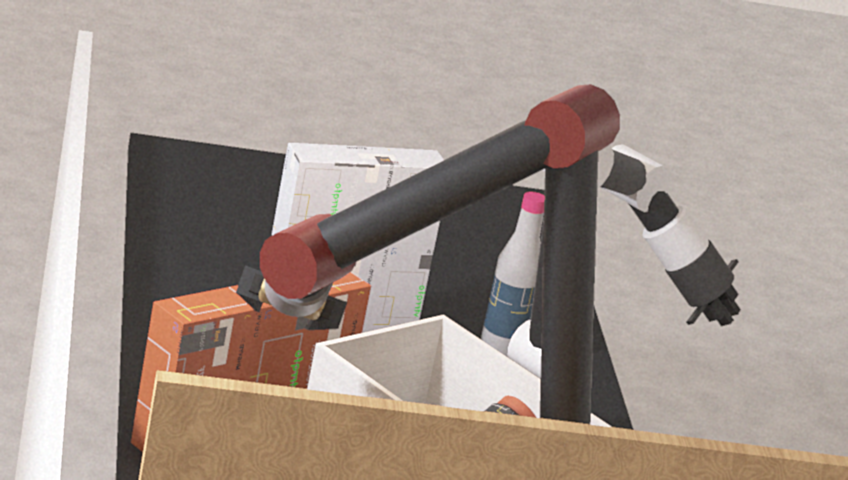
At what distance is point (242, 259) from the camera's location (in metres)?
3.675

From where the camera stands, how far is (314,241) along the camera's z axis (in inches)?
104.53

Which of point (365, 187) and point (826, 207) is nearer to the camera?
point (365, 187)

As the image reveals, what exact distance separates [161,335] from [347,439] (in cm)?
61.8

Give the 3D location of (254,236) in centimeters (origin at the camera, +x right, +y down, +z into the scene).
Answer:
(-23.6, -0.5, 375.0)

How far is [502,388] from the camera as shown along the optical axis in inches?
124.58

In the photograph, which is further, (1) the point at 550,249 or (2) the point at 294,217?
(2) the point at 294,217

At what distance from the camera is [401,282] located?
134.37 inches

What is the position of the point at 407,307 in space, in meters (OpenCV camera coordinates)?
(-0.021, 0.086, 3.432)

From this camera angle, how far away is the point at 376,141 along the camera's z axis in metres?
6.377

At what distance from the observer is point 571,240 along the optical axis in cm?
269.6

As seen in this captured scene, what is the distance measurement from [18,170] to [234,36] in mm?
1130

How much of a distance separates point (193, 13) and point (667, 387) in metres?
2.023

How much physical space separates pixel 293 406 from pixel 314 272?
195 millimetres

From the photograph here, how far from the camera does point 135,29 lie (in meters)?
6.751

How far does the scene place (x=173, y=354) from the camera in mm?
3072
